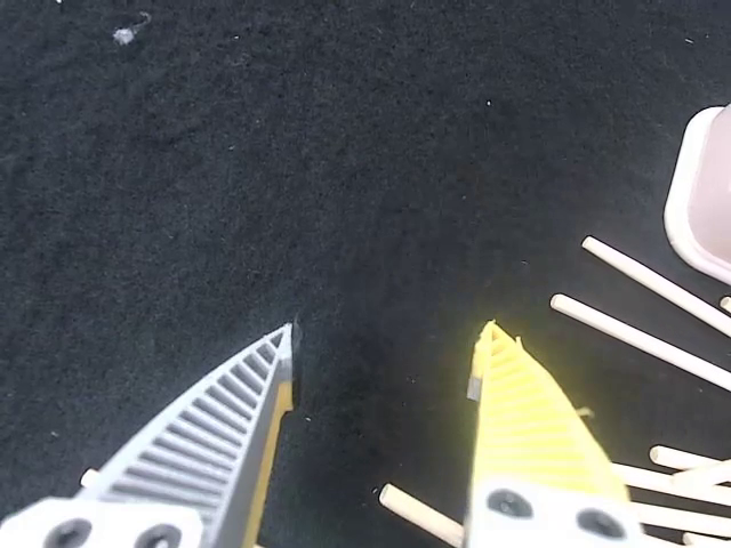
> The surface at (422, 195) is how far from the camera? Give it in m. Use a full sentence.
The camera sees the surface at (422, 195) at a depth of 0.185 metres.
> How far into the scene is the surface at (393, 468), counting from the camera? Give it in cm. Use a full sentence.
The distance from the camera to the surface at (393, 468) is 15.7 centimetres.
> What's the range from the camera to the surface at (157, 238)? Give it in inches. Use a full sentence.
The surface at (157, 238) has a depth from the camera of 6.6 inches.
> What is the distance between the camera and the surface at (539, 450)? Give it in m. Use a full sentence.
Relative to the camera, the surface at (539, 450) sits at a depth of 0.093 metres.
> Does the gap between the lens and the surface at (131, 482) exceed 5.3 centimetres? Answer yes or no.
yes
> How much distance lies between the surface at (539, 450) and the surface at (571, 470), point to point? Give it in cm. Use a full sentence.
Measured in 3D, the distance from the surface at (539, 450) to the surface at (571, 470) is 0.7 centimetres.
